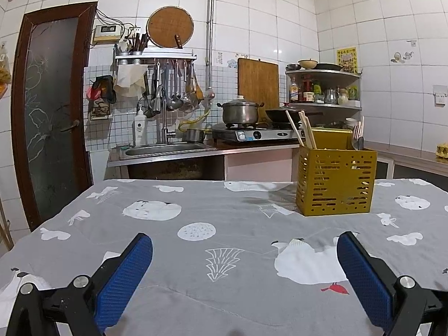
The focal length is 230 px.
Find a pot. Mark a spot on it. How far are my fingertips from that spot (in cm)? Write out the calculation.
Where the fingertips would meet: pixel (242, 230), depth ≈ 13.1 cm
Pot: pixel (238, 111), depth ≈ 142.3 cm
Ahead = object depth - fingertip depth = 142.3 - 13.1 = 129.2 cm
Right of the fingertips ≈ -3.3 cm
Down from the fingertips ≈ -42.4 cm
Total distance = sqrt(ahead^2 + right^2 + down^2) = sqrt(129.2^2 + (-3.3)^2 + (-42.4)^2) = 136.0 cm
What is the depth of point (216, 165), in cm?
126.7
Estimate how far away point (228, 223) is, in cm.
37.7
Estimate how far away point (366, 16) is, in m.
1.579
